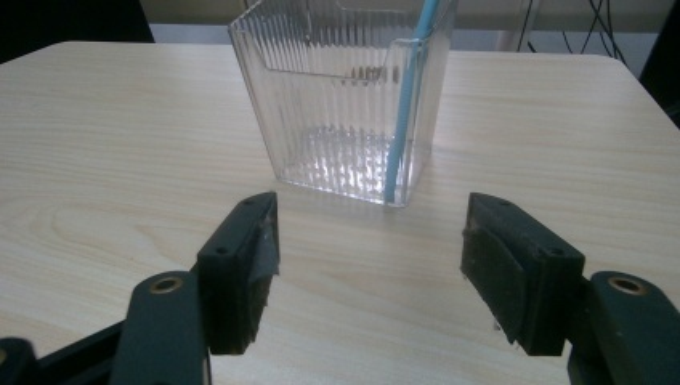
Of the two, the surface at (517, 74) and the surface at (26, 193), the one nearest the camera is the surface at (26, 193).
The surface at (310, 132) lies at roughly 8.1 inches from the camera.
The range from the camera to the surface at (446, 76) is 14.4 inches.
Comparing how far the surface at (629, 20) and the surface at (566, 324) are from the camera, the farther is the surface at (629, 20).
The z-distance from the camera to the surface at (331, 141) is 8.0 inches.
